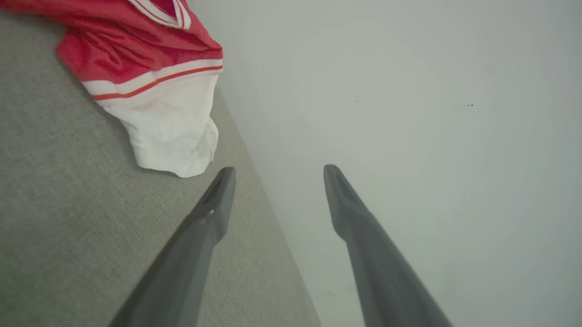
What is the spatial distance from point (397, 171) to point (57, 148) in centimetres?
67.8

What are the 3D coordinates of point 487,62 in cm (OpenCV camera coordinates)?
(46.6, -22.3, 50.2)

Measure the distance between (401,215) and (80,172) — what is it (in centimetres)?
76.3

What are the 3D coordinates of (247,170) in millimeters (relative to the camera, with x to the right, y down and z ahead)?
(-72, 23, 372)

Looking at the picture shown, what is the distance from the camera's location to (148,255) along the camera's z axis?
0.166 m

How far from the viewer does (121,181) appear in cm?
16.0

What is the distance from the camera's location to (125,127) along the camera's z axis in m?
0.174

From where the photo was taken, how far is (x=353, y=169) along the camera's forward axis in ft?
2.102

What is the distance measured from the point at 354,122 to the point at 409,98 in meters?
0.143

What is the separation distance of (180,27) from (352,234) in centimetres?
20.1

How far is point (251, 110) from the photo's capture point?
0.589 meters

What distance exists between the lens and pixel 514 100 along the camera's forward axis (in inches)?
20.93

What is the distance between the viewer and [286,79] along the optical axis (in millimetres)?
549

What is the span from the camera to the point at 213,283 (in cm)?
22.2

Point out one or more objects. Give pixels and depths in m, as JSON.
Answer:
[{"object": "garment", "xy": [150, 81], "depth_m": 0.189}]

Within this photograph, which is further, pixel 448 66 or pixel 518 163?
pixel 518 163

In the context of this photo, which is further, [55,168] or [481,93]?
[481,93]
